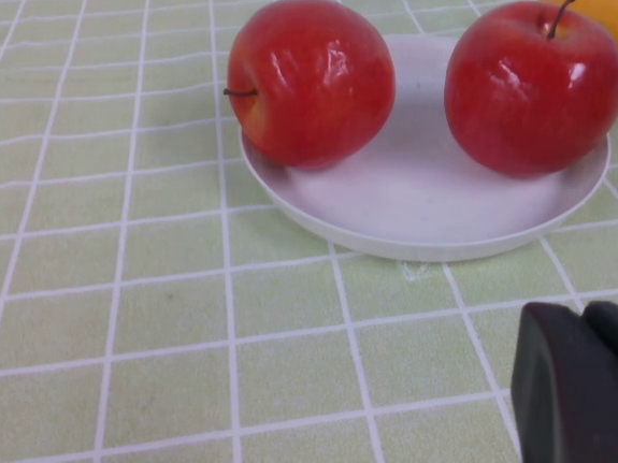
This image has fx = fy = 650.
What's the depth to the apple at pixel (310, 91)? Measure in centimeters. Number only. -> 28.2
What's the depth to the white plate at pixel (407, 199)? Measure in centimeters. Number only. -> 31.9
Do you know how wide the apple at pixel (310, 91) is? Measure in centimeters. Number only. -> 7.9
